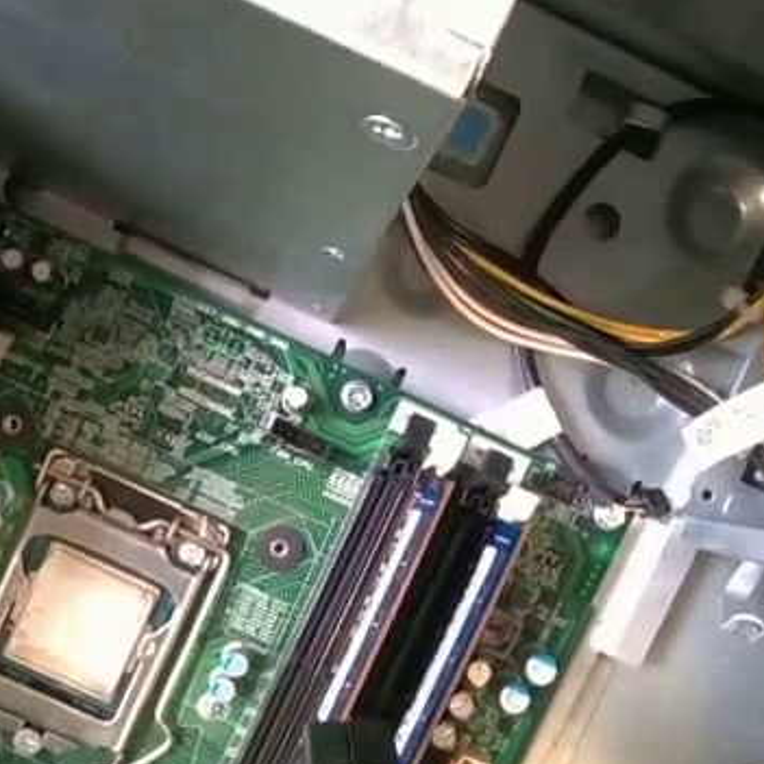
[request] 11 centimetres of clearance, enough for the processor socket at pixel x=105, y=601? (Y/N)
[reply] Y.
[request] Next, the distance between the processor socket at pixel x=105, y=601 and the green motherboard at pixel x=11, y=519. Give it in centimeters. No need to be exact. Write numbers in words.
[reply] Three centimetres.
[request] How far away from the viewer does the processor socket at pixel x=105, y=601 sit, in centimeters? No need to be exact. Write numbers in words.
[reply] Twenty-two centimetres.
